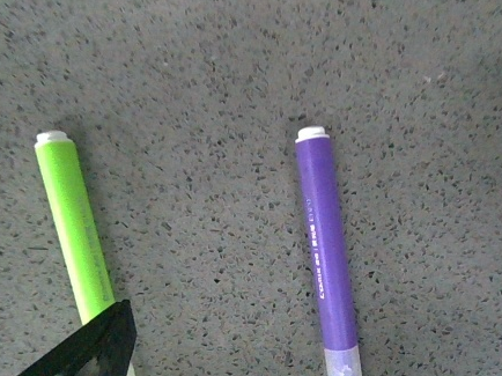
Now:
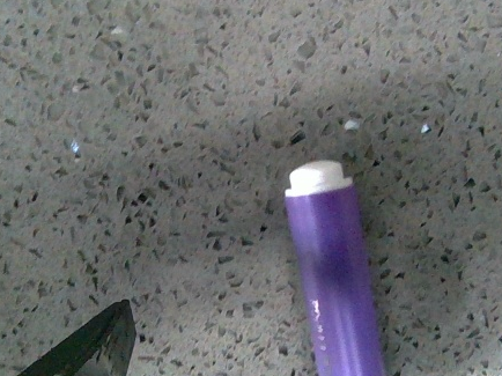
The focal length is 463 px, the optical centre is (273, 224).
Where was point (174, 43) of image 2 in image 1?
[240, 62]
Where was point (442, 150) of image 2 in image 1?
[378, 127]
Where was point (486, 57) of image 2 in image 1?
[401, 80]
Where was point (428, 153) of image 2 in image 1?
[370, 127]
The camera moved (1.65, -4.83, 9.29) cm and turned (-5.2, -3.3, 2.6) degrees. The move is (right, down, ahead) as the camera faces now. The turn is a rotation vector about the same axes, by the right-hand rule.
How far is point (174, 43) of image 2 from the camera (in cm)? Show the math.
Match in image 1: (240, 62)
Lens distortion: small
With the camera's turn undone = (240, 62) rotated by (5.2, 3.3, -2.6) degrees = (257, 15)
Disparity in x = 257 - 174 = 83 px
Pixels from centre = 257 - 273 = -16 px
Depth = (focal length * move right - pixels from centre * move ahead) / disparity = (463 * 1.65 - (-16) * 9.29) / 83 = (763.95 - (-148.64)) / 83 = 912.59 / 83 = 11.0 cm
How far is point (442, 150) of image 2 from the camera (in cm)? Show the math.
Match in image 1: (378, 127)
Lens distortion: small
With the camera's turn undone = (378, 127) rotated by (5.2, 3.3, -2.6) degrees = (404, 75)
Disparity in y = 75 - 150 = -75 px
Pixels from centre = 75 - 224 = -149 px
Depth = (focal length * move down - pixels from centre * move ahead) / disparity = (463 * (-4.83) - (-149) * 9.29) / (-75) = (-2236.29 - (-1384.21)) / (-75) = -852.08 / (-75) = 11.4 cm
